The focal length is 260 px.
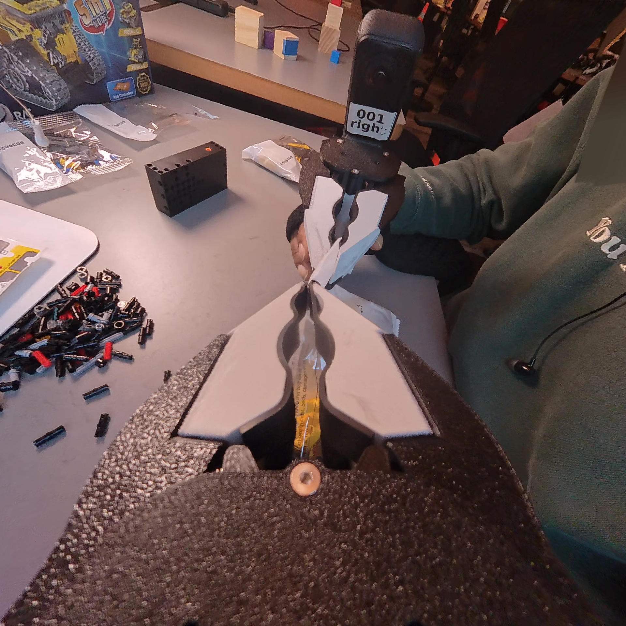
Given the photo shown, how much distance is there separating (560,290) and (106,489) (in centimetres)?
31.8

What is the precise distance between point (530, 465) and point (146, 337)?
1.154ft

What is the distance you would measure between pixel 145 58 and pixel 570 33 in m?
1.178

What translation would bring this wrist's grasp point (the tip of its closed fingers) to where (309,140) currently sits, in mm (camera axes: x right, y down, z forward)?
(-7, -342, 389)

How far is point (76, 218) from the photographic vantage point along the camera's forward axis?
0.299m

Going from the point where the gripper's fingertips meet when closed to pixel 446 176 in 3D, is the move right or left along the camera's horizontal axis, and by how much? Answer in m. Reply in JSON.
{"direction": "right", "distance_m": 0.183}

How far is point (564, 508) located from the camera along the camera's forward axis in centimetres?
19.5

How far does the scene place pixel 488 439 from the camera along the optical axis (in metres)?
0.064

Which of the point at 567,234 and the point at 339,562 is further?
the point at 567,234

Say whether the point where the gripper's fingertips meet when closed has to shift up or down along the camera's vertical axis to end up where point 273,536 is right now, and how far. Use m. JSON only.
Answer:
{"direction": "down", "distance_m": 0.052}

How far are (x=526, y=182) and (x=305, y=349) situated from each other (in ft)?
1.185

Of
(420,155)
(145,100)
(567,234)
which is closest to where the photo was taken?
(567,234)

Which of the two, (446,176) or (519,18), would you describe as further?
(519,18)

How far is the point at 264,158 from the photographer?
42.5cm

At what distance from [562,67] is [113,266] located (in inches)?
50.20

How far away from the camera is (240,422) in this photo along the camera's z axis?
2.63 inches

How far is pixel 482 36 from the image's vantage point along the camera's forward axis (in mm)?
3302

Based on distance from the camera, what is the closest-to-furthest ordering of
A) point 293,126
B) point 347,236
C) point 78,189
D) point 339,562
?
1. point 339,562
2. point 347,236
3. point 78,189
4. point 293,126

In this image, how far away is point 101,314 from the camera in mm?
239

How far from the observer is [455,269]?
39.3cm

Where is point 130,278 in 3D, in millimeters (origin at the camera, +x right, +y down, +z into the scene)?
(-190, -35, 273)

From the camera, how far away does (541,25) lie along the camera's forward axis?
2.856ft

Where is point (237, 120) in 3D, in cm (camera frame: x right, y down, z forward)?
(-14.9, -37.9, 51.7)

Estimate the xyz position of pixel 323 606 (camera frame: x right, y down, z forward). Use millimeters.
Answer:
(2, 42, 38)

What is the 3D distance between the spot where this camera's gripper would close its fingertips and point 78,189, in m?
0.363

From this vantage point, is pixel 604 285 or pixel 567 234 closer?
pixel 604 285

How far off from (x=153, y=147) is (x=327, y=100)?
1.121ft
